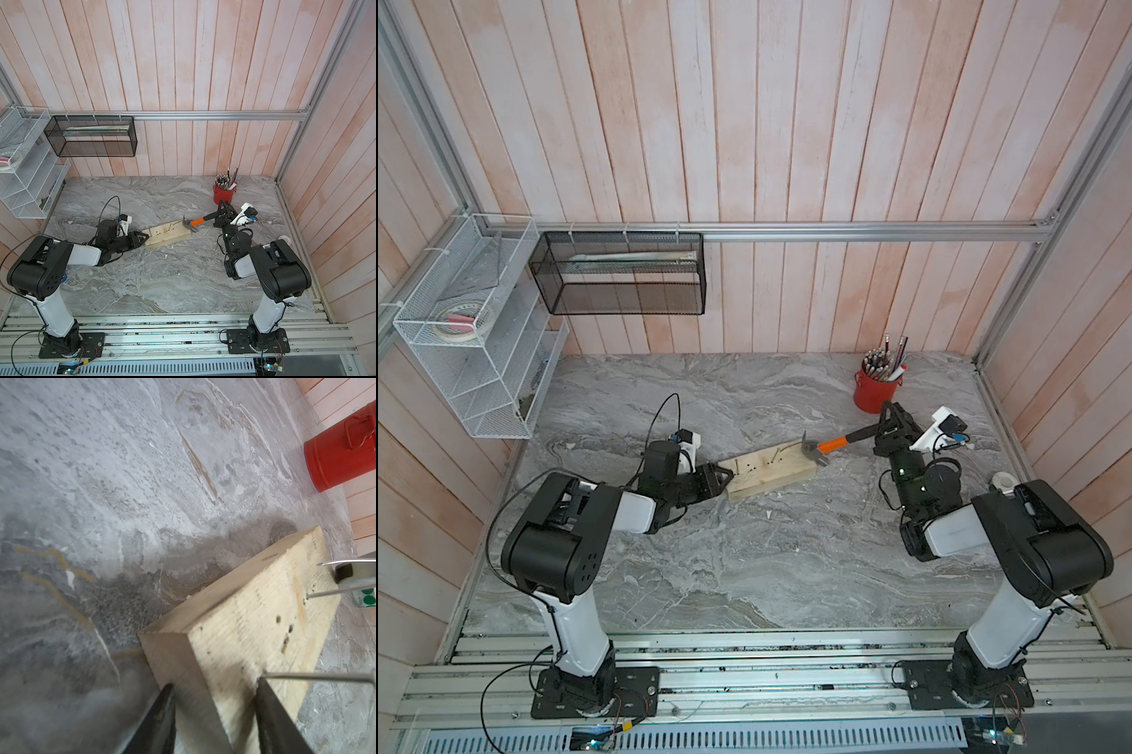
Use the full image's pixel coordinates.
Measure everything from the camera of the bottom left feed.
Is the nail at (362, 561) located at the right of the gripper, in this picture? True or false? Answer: true
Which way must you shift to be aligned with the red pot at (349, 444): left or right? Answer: right
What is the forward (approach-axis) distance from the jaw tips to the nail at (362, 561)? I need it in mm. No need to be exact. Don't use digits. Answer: one hundred thirty-one millimetres
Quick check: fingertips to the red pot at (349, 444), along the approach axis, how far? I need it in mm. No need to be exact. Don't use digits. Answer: two hundred ninety-six millimetres
